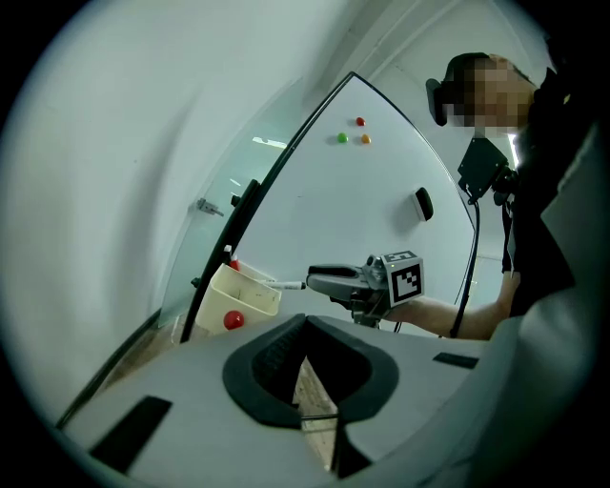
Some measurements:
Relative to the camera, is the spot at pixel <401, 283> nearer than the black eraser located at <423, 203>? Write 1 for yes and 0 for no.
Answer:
1
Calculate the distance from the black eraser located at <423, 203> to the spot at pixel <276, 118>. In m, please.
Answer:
1.325m.
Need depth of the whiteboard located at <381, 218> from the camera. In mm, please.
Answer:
368mm.
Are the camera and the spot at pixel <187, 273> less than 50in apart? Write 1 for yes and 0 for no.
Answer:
1
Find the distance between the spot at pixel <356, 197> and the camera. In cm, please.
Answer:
34.3cm.
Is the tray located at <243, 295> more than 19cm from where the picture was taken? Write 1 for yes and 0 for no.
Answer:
1
